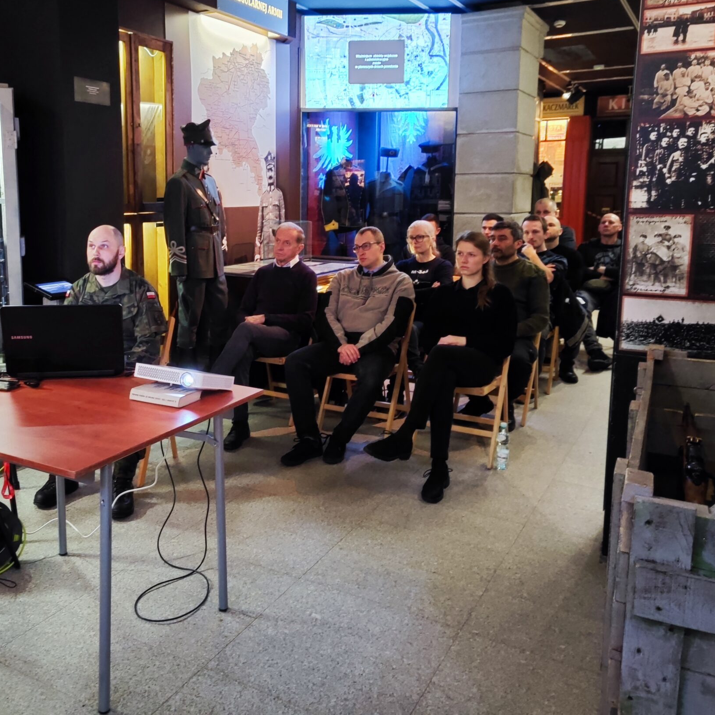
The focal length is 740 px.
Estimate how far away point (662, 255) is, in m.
2.665
